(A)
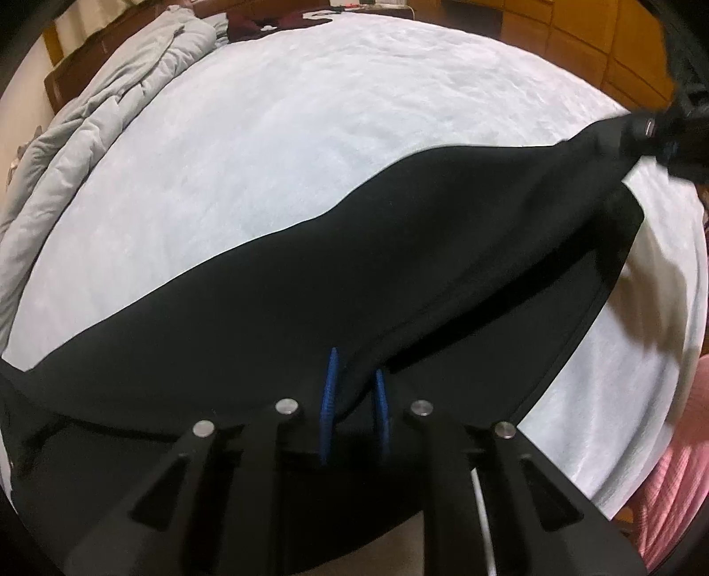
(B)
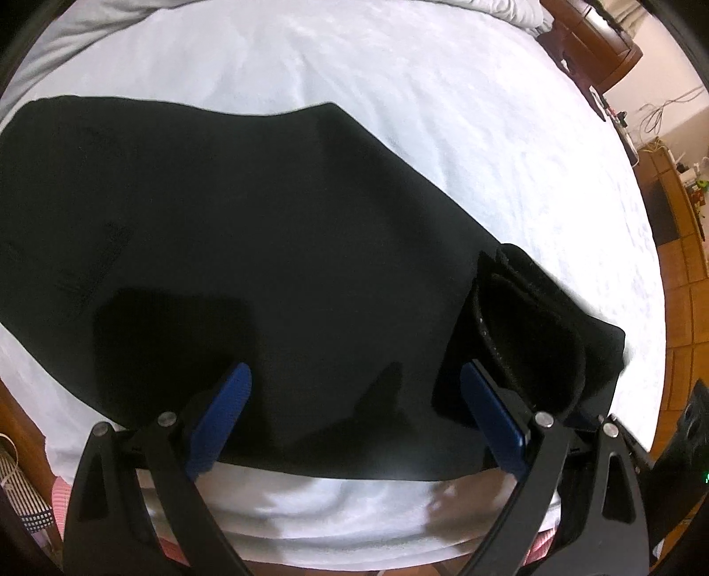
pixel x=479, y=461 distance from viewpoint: 143 mm
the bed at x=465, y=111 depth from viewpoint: 230 mm
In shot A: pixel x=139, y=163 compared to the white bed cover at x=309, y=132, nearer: the white bed cover at x=309, y=132
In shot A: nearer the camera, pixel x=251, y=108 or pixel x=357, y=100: pixel x=357, y=100
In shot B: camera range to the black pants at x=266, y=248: 141 mm
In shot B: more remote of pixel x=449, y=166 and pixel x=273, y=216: pixel x=449, y=166
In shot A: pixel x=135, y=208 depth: 235 mm
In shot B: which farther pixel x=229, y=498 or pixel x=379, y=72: pixel x=379, y=72
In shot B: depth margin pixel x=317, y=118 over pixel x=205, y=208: 29 mm
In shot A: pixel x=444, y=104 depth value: 237 mm
